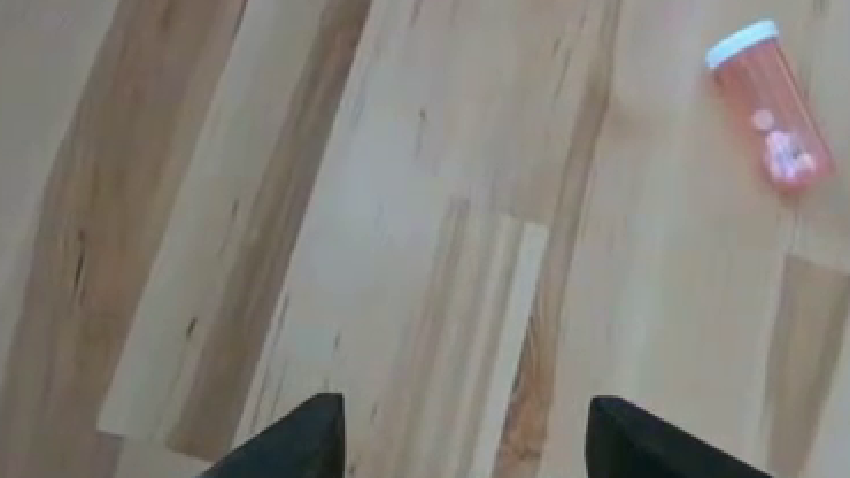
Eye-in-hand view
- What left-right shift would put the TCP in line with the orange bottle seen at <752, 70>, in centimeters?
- Maybe 13.1 cm right.
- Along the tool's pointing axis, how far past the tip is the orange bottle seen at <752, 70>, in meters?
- 0.226 m ahead.
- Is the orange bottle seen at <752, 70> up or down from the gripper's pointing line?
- Move up.
